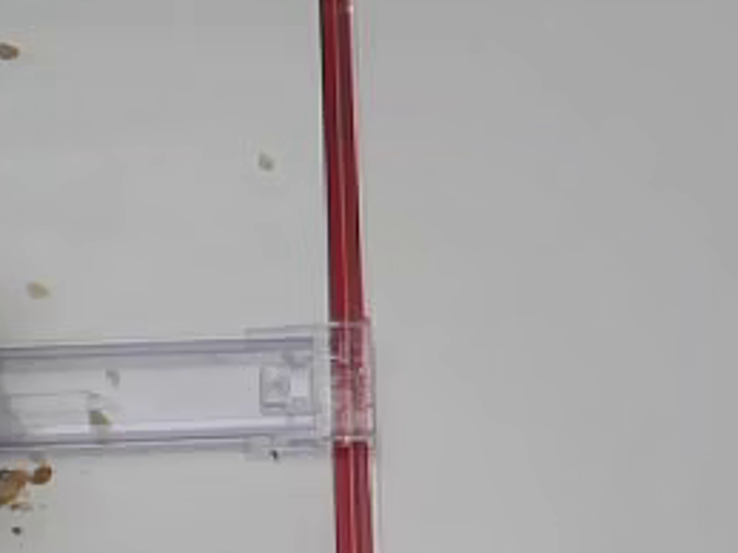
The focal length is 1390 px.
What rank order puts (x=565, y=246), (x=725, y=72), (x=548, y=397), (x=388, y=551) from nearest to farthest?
(x=388, y=551)
(x=548, y=397)
(x=565, y=246)
(x=725, y=72)

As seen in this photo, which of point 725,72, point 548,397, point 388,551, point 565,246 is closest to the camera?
point 388,551

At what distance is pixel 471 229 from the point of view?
43.2 cm

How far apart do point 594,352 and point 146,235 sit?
0.141m

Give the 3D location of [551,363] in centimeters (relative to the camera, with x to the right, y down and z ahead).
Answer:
(5.3, 2.5, 40.2)

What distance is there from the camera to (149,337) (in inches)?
16.02

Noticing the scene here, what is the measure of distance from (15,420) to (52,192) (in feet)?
0.273

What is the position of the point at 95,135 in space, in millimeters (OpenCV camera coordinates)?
(-88, -45, 455)

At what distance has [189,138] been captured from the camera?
1.490 ft

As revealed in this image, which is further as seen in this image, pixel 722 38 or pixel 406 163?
pixel 722 38

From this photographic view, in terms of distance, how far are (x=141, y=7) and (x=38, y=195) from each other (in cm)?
8.8

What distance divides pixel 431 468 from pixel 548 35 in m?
0.174

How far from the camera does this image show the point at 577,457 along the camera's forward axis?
0.383 metres

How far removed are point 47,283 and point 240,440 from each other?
0.081 metres

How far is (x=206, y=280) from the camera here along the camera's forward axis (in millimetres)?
420

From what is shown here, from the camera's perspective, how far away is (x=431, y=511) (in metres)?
0.373

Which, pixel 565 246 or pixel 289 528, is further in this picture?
pixel 565 246

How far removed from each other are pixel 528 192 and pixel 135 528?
163 mm

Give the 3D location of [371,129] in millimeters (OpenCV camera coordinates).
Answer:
(1, -48, 457)

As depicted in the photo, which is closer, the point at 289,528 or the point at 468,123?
the point at 289,528

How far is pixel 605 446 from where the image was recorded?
385 millimetres

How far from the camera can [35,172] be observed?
1.460 ft

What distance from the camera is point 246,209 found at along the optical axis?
43.6 centimetres
